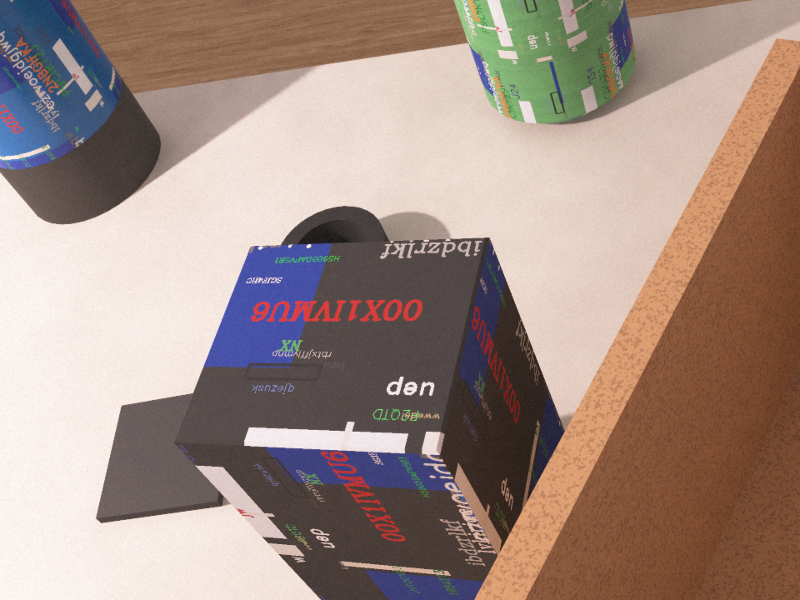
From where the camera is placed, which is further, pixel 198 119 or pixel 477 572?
pixel 198 119

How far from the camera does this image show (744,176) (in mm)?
253

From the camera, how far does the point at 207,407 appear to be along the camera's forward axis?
0.262m

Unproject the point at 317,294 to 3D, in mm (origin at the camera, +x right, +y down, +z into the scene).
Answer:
(-21, -1, 273)

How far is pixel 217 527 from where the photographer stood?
1.269ft

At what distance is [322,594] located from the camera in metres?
0.327

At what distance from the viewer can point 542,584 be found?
0.211m

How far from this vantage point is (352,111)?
512 mm

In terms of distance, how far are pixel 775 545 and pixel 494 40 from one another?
22.3 centimetres

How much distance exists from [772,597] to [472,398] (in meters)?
0.122

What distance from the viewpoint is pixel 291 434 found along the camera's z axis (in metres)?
0.248

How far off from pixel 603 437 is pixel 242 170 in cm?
32.6

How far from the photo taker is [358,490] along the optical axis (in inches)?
10.14

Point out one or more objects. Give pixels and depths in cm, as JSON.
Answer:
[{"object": "box", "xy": [375, 413], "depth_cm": 24.4}]

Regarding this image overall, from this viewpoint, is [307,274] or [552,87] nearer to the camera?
[307,274]

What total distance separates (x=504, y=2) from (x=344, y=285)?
0.603 feet

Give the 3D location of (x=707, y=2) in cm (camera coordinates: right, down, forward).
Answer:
(48.7, -47.2, 167.1)

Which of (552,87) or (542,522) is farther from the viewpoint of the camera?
(552,87)
